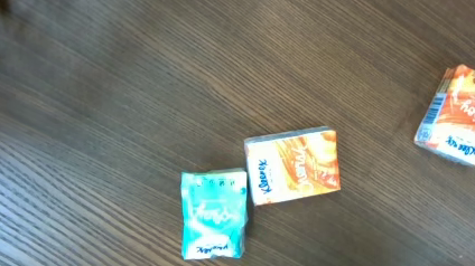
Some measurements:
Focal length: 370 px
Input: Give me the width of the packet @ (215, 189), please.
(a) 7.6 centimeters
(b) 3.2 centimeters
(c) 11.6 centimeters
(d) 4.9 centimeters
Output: (d) 4.9 centimeters
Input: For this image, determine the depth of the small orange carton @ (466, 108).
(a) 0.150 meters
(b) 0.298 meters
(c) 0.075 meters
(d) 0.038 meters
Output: (b) 0.298 meters
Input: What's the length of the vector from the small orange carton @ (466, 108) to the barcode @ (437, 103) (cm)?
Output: 2.3 centimeters.
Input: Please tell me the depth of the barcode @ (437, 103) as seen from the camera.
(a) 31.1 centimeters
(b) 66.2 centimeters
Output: (a) 31.1 centimeters
